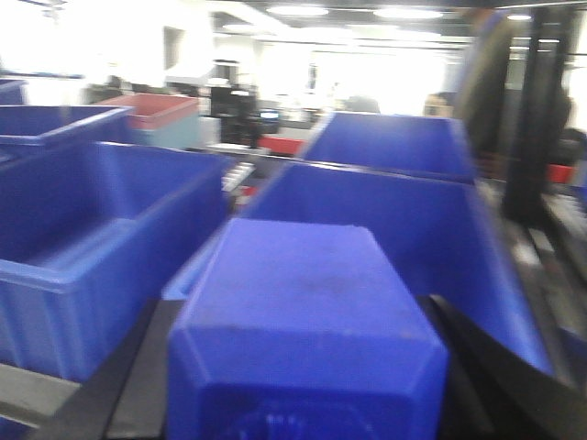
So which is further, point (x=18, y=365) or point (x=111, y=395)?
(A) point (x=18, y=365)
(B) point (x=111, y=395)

(A)

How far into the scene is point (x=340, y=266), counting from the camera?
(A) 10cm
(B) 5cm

(A)

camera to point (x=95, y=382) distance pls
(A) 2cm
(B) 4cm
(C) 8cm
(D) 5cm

(C)

